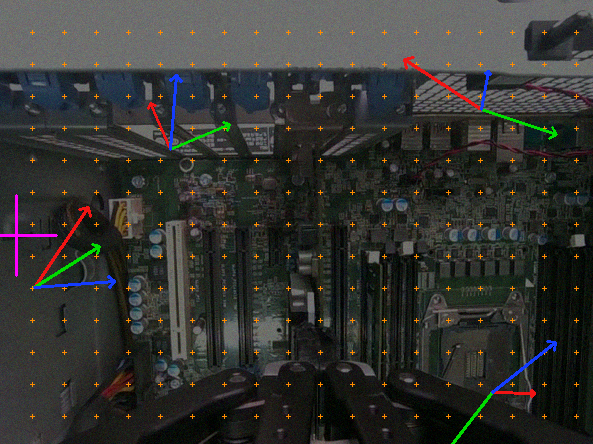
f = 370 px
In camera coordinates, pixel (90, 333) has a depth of 7.8 in.
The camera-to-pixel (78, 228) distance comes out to 6.5 in.
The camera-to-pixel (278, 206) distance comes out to 9.2 in.
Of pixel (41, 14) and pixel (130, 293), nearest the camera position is pixel (41, 14).
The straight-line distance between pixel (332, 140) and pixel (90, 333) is 6.5 in.
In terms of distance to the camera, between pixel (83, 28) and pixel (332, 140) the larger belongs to pixel (332, 140).
